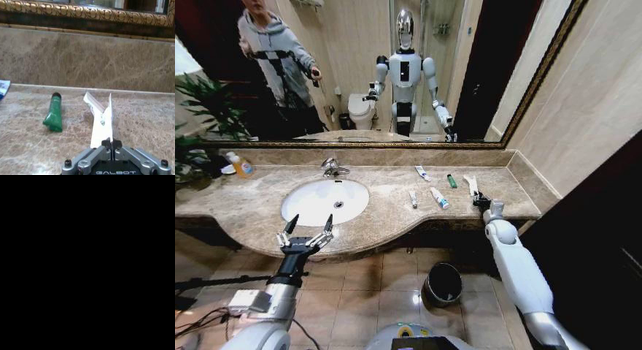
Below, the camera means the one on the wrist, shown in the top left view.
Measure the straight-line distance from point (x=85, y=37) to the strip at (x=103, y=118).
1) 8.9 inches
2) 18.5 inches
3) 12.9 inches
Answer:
1)
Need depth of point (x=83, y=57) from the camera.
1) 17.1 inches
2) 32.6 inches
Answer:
1)
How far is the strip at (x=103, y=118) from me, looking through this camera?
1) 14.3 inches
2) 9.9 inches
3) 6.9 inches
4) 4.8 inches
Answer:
2)
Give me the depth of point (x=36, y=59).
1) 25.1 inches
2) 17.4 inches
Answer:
2)
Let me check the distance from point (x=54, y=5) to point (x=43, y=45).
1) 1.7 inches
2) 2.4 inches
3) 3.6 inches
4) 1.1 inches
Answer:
3)
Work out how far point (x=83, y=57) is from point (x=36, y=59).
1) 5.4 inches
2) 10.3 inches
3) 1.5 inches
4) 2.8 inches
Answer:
1)
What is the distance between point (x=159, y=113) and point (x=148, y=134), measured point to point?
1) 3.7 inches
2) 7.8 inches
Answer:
1)
